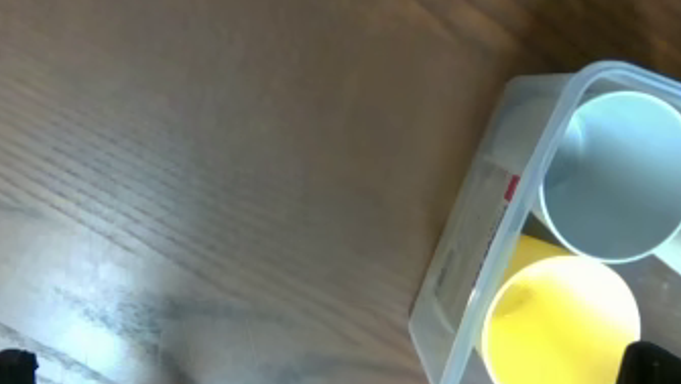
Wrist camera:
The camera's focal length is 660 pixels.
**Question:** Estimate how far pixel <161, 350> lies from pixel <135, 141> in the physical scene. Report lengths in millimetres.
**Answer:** approx. 120mm

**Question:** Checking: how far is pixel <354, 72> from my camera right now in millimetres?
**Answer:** approx. 357mm

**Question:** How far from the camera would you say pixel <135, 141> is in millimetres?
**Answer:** approx. 347mm

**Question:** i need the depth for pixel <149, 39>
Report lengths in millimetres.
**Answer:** approx. 337mm

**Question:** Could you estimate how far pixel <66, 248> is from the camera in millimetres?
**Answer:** approx. 355mm

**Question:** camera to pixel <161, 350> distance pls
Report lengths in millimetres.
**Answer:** approx. 376mm

